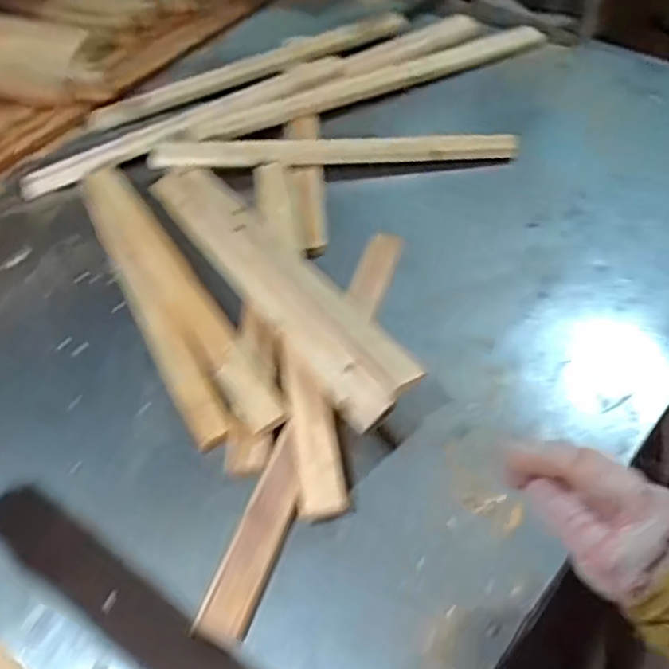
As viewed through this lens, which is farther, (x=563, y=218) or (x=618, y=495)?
(x=563, y=218)

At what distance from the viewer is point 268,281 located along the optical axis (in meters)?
0.706

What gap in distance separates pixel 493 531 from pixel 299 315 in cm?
28.6

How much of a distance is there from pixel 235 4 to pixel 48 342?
2.387ft

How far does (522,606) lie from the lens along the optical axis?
0.517 meters

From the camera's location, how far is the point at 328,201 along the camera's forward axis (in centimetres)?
86.2

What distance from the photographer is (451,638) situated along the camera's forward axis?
0.521 metres

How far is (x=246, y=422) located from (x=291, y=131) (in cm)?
50.1

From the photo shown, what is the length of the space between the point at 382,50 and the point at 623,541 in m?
0.956

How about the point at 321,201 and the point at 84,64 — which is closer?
the point at 321,201

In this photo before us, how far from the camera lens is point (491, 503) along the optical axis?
0.578m

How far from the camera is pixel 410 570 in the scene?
0.556m

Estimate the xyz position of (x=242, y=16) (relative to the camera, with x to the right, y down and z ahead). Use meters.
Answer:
(-0.169, -0.584, 1.144)

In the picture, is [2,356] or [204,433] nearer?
[204,433]

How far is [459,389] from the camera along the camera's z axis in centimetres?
65.1

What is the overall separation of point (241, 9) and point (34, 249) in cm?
61.0

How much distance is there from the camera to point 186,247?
30.88 inches

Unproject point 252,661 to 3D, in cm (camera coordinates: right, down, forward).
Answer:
(-6.8, 26.9, 51.3)

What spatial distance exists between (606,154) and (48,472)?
0.831 metres

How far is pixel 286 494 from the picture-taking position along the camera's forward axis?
0.583 meters

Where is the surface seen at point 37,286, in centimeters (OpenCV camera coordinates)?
(-38.3, -6.2, 80.5)

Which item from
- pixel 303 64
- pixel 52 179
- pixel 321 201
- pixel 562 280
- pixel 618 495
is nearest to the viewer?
pixel 618 495

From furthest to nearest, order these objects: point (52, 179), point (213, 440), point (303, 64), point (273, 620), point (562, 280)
point (303, 64) → point (52, 179) → point (562, 280) → point (213, 440) → point (273, 620)
